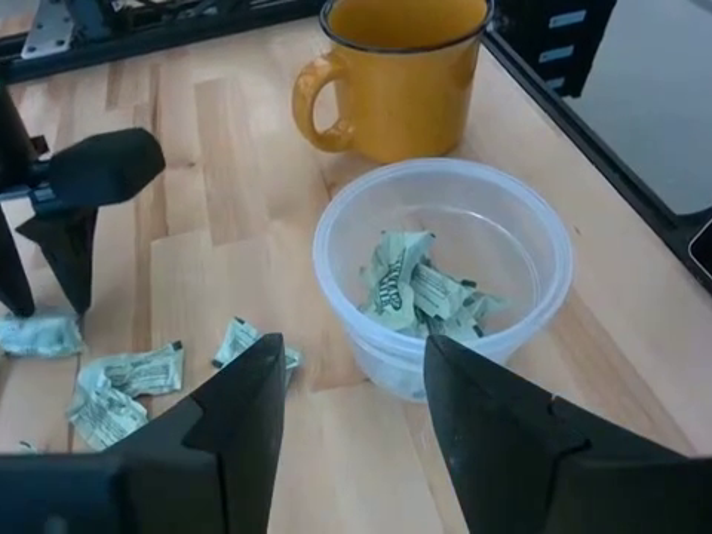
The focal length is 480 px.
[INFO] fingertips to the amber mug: 23.6 centimeters.
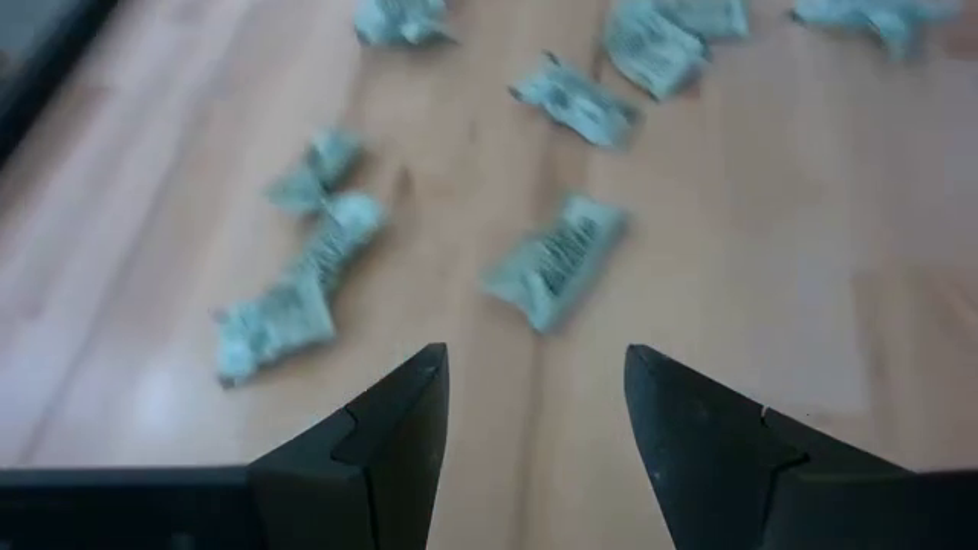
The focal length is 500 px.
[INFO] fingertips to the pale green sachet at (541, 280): 7.1 centimeters.
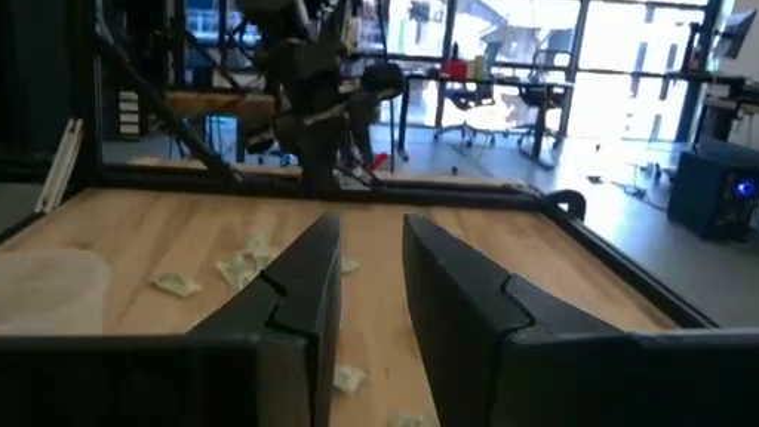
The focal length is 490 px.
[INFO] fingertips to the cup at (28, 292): 35.1 centimeters.
